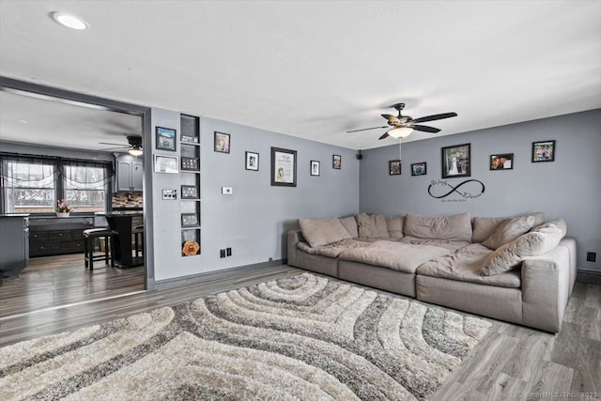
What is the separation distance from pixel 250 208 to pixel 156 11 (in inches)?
120

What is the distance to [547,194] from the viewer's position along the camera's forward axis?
4.10 meters

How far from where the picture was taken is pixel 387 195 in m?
6.00

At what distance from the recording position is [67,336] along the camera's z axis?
2311 millimetres

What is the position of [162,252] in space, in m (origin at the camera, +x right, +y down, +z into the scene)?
(-1.79, 0.67, 3.62)

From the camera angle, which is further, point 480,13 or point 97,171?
point 97,171

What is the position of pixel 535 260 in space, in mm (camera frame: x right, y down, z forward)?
(2112, 540, 2496)

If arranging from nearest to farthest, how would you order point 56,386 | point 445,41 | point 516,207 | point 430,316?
point 56,386
point 445,41
point 430,316
point 516,207

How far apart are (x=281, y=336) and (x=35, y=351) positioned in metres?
1.84

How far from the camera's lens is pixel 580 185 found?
3818mm

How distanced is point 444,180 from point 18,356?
19.3 ft

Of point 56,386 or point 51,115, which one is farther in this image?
point 51,115

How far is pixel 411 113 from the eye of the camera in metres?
3.82

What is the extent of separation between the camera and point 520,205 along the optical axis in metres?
4.34

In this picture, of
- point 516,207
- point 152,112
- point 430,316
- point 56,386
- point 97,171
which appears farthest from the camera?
point 97,171

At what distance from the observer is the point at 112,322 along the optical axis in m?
2.57

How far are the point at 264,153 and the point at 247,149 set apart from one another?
1.10 ft

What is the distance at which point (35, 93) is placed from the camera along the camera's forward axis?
2801 millimetres

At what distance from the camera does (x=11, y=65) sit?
242 centimetres

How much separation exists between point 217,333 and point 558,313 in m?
2.90

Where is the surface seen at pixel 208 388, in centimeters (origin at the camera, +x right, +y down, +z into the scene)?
(-55, 114, 168)

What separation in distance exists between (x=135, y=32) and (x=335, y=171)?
4474 millimetres

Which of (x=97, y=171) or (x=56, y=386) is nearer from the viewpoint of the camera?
(x=56, y=386)
